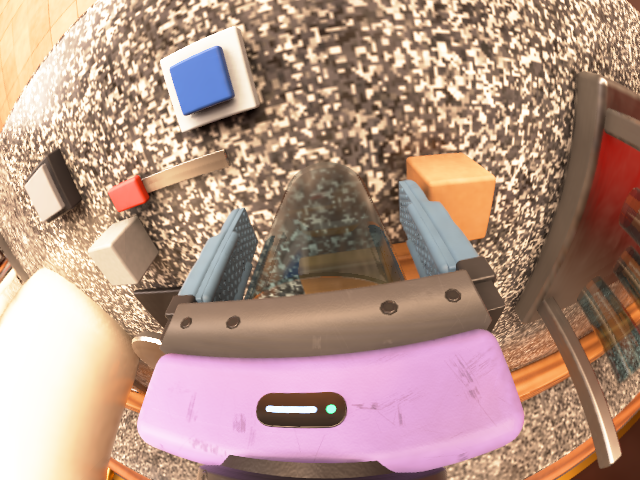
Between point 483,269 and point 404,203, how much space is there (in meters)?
0.07

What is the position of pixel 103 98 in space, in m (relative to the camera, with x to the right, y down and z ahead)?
(-0.187, -0.122, 0.130)

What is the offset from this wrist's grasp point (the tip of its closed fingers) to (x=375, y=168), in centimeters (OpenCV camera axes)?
(3.9, -3.7, 2.5)

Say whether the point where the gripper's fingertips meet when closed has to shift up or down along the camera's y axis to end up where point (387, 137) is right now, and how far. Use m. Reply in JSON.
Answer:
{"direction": "up", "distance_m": 0.056}

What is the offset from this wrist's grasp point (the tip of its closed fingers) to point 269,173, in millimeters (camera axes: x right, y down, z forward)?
(-40, -34, 28)

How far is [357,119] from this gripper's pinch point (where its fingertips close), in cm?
7.0

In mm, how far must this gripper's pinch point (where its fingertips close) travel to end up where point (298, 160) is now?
50

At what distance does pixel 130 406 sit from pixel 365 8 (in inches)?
45.31

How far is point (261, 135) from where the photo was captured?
163mm

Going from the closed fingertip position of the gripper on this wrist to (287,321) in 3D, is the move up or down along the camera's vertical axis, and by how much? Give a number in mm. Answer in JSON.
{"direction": "down", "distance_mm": 38}

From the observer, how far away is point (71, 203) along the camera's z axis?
170 millimetres

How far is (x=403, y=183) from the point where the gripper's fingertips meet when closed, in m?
0.05

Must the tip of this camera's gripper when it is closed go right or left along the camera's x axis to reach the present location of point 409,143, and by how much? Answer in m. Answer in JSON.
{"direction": "right", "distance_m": 0.063}

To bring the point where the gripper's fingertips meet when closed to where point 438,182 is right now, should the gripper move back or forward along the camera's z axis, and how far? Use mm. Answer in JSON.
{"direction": "back", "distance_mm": 22}

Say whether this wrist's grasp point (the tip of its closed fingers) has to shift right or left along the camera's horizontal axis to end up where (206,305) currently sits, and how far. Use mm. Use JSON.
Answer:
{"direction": "left", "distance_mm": 39}

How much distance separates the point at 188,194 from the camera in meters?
0.19

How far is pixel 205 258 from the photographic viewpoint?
112mm

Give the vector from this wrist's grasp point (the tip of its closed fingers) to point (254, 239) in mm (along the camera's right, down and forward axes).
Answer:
(-45, 17, 7)

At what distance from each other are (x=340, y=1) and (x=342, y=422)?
0.650 feet

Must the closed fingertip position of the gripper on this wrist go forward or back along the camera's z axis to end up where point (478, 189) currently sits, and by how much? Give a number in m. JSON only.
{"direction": "back", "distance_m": 0.022}
